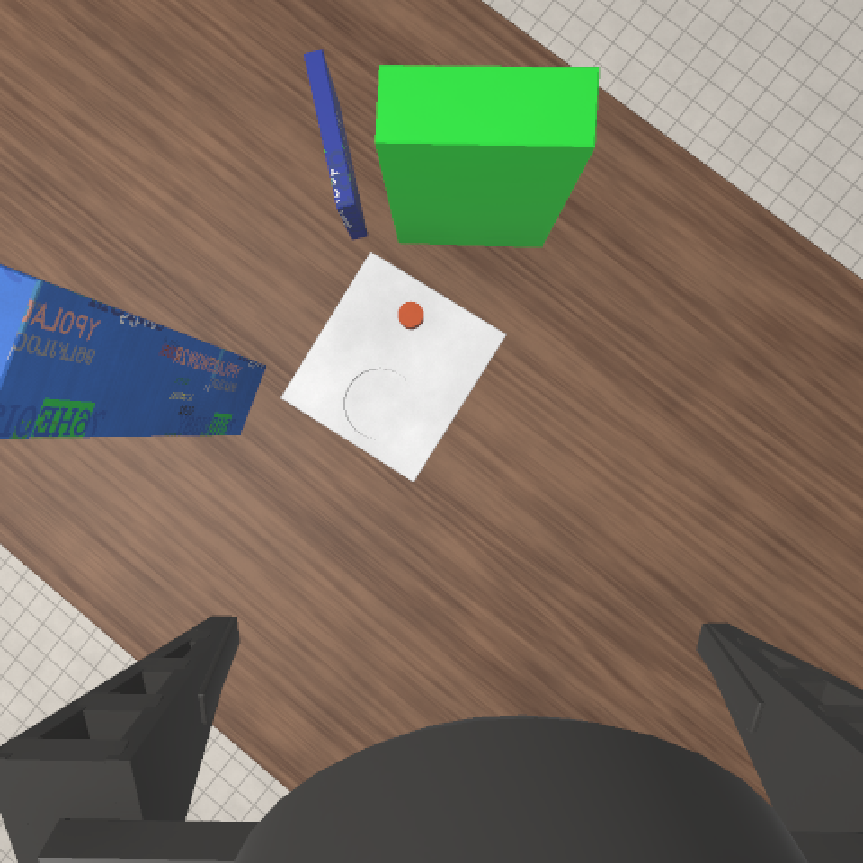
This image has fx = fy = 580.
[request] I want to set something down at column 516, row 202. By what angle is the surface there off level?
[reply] 90°
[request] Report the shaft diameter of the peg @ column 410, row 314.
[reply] 0.018m
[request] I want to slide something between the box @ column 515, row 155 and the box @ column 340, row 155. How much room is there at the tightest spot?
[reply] 0.023m
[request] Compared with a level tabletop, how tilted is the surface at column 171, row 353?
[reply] 90°
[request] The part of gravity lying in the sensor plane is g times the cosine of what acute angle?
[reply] 89°
